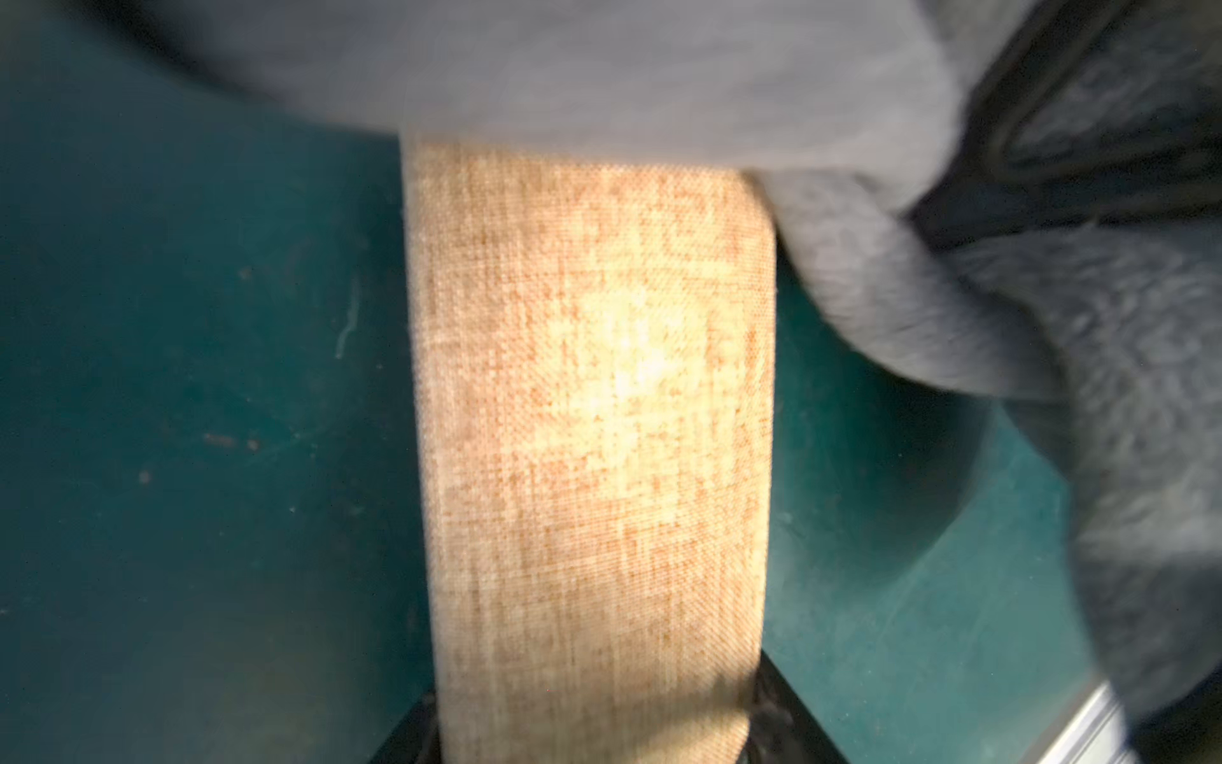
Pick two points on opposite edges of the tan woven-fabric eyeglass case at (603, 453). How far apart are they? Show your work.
True size ≈ 5.8 cm
Endpoints: (420, 453), (770, 453)
Size in pixels = 770 − 420 = 350 px
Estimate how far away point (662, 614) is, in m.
0.07
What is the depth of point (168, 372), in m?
0.07
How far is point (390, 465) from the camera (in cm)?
8.8
